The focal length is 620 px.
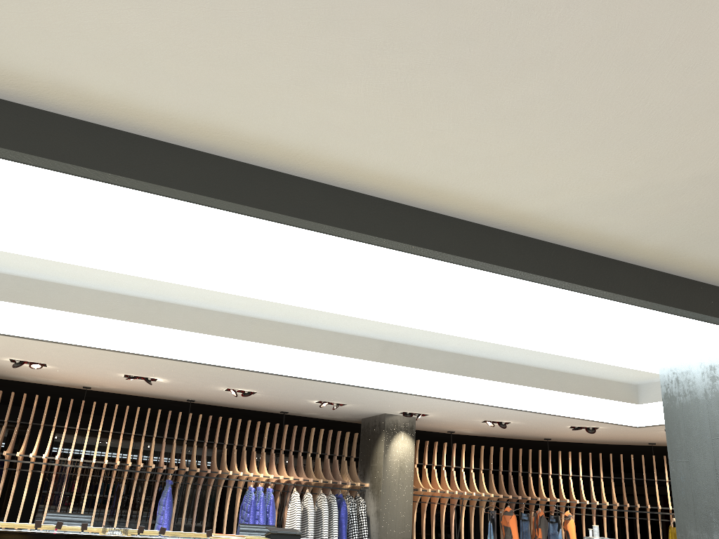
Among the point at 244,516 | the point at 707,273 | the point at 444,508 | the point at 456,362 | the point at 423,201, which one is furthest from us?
the point at 444,508

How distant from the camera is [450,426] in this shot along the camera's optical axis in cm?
1256

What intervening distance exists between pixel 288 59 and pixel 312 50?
11 cm

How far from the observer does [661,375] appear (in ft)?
18.4

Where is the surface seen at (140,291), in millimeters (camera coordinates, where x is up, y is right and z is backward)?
(-287, -1914, -5447)

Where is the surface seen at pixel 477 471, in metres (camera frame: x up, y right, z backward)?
(-6.98, 3.86, -20.45)

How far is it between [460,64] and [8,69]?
189 centimetres

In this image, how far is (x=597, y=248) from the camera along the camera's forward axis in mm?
3934

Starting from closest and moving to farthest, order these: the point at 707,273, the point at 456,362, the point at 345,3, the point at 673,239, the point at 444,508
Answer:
the point at 345,3
the point at 673,239
the point at 707,273
the point at 456,362
the point at 444,508

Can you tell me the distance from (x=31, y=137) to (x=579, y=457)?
496 inches

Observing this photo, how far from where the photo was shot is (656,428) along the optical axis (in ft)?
35.6

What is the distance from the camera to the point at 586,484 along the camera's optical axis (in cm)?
2380

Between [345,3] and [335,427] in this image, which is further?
[335,427]

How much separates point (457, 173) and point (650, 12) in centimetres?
125

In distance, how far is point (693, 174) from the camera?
3.03 meters

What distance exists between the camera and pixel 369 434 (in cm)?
1194

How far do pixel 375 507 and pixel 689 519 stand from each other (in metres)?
6.87

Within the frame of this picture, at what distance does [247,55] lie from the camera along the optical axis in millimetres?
2449

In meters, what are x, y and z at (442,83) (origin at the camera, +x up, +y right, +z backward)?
(0.71, 0.34, -2.52)

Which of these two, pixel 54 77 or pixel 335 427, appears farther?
pixel 335 427

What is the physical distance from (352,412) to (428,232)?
342 inches

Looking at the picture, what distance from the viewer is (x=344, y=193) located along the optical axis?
11.2 ft

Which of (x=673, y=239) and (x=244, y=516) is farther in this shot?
(x=244, y=516)
